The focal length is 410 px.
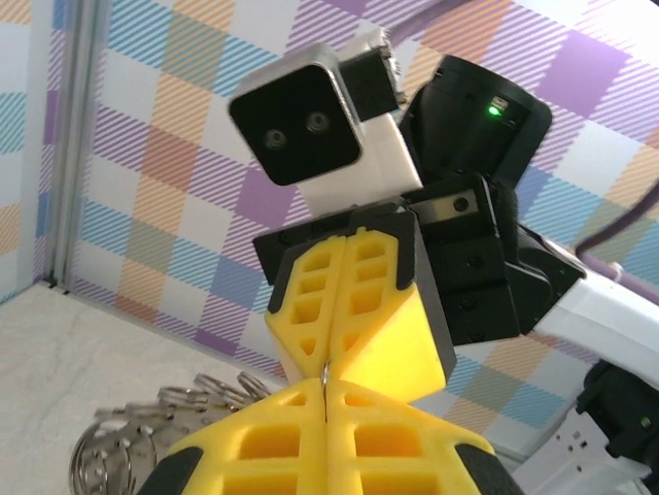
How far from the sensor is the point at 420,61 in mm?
570

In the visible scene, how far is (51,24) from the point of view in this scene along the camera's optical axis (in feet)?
1.848

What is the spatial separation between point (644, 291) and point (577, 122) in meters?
0.356

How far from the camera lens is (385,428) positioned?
0.071m

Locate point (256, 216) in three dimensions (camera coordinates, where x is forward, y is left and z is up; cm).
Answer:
(70.2, 11.6, 5.7)

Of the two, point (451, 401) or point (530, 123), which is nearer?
point (530, 123)

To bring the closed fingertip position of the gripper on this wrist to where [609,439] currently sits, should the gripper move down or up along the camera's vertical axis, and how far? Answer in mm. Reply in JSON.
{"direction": "down", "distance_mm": 146}

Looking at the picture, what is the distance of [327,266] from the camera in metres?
0.145

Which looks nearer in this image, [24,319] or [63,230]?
[24,319]

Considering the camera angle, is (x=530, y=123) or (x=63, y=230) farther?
(x=63, y=230)

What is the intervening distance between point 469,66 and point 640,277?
64.3 cm

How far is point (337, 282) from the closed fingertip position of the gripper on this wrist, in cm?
4.6

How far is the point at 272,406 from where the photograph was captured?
7.6 centimetres

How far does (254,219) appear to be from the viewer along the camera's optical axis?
705mm

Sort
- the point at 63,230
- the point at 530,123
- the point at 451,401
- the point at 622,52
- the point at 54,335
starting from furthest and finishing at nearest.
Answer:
the point at 451,401
the point at 63,230
the point at 54,335
the point at 622,52
the point at 530,123

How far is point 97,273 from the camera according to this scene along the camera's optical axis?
797mm

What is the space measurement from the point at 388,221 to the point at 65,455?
1.870 feet

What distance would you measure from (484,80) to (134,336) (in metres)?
0.701

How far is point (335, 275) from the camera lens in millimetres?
134

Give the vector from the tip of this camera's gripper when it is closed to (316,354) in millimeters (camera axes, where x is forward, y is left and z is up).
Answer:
(17, 3, 7)

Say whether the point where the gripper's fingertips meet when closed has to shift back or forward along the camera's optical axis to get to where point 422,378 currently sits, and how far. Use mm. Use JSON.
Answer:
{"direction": "forward", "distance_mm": 23}

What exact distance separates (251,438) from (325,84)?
0.383 ft

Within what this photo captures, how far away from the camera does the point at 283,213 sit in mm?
695

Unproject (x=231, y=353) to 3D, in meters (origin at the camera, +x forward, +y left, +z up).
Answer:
(0.828, 0.189, -0.214)

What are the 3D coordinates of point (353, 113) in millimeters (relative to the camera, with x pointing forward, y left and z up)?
(152, -11, 51)

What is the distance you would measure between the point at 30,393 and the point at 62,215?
1.038ft

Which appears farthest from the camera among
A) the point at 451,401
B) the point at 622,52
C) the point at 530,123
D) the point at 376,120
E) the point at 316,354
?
the point at 451,401
